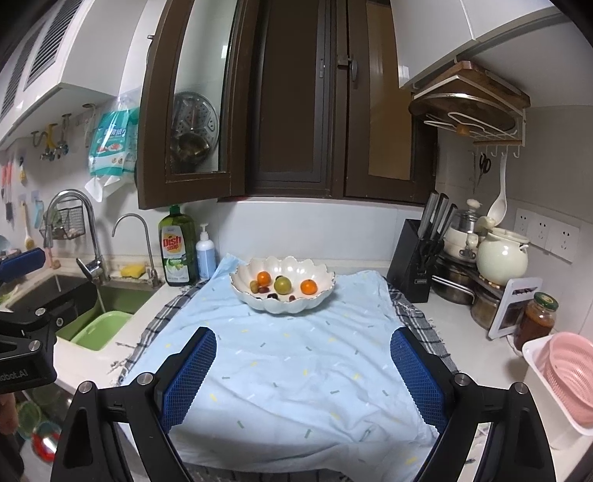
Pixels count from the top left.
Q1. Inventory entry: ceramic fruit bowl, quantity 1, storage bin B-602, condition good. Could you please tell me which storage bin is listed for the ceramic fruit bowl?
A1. B-602

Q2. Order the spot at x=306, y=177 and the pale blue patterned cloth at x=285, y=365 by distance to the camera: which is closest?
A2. The pale blue patterned cloth at x=285, y=365

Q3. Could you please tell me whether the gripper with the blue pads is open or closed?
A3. It is open.

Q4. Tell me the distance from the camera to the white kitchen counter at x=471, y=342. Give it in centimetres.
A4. About 42.9 centimeters

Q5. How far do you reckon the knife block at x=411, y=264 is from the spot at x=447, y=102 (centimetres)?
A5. About 45.2 centimeters

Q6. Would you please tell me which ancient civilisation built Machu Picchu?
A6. The Inca

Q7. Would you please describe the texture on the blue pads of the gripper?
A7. The blue pads are covered in a fine, regular pattern of small raised dots or a grid.

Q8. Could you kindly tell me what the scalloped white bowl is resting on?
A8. A light blue cloth

